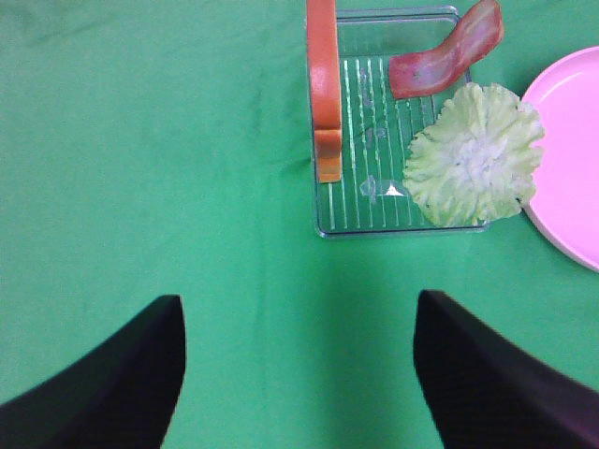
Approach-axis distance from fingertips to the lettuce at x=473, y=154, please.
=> Roughly 9.8 inches.
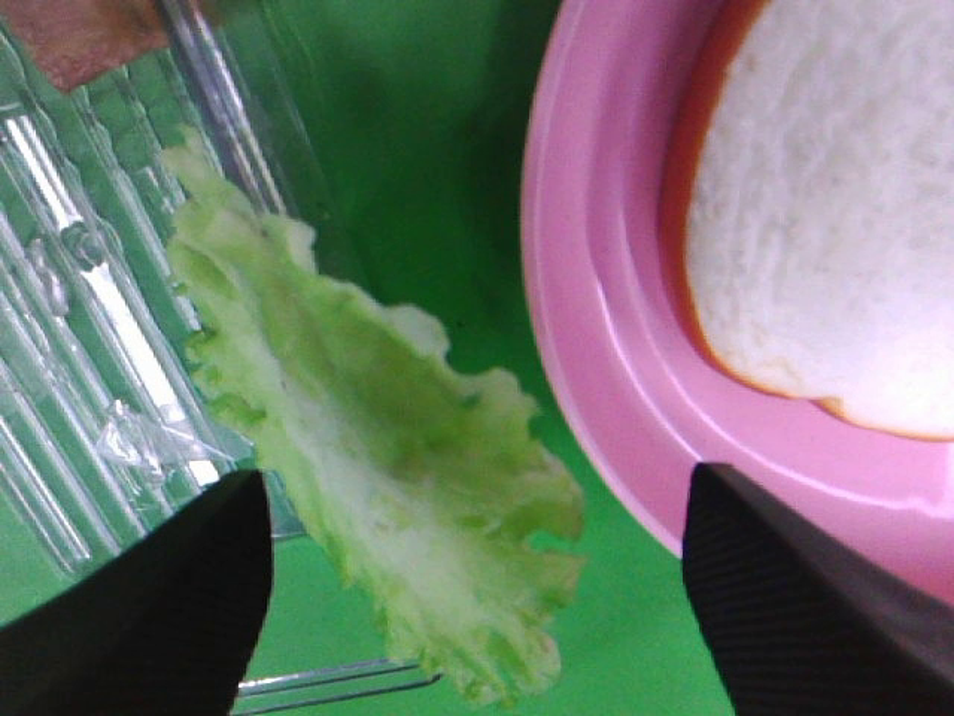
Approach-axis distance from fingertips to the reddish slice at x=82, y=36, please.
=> Roughly 2.4 inches.
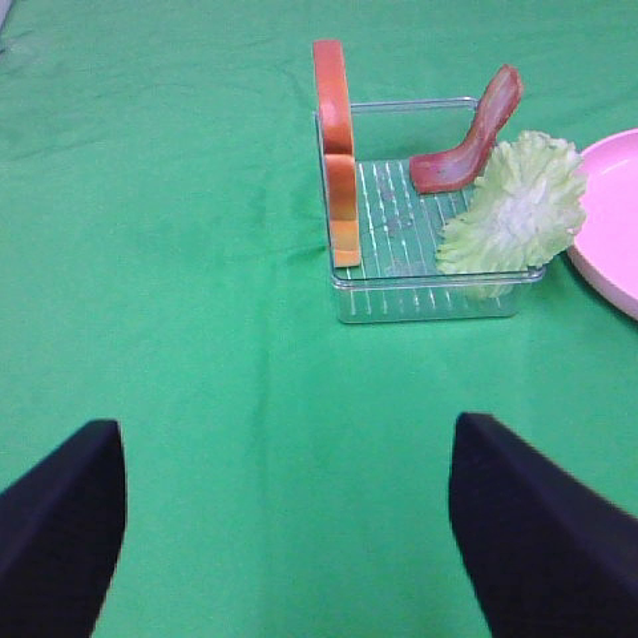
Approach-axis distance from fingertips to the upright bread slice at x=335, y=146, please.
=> Roughly 12.0 inches.
